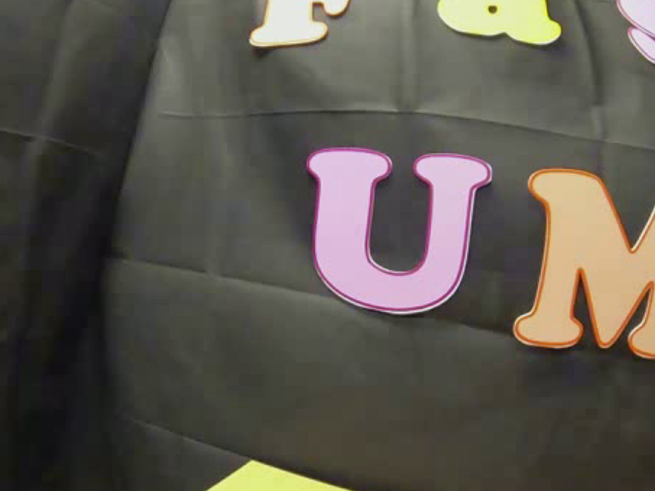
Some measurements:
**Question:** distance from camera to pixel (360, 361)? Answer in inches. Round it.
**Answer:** 29 inches.

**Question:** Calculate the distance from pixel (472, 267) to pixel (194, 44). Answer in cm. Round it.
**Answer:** 86 centimetres.

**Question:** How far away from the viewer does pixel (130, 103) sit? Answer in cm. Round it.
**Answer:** 95 centimetres.

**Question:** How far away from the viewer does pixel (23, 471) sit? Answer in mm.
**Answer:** 591 millimetres.

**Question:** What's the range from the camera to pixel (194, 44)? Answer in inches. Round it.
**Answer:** 40 inches.

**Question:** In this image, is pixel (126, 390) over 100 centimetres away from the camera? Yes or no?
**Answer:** No.

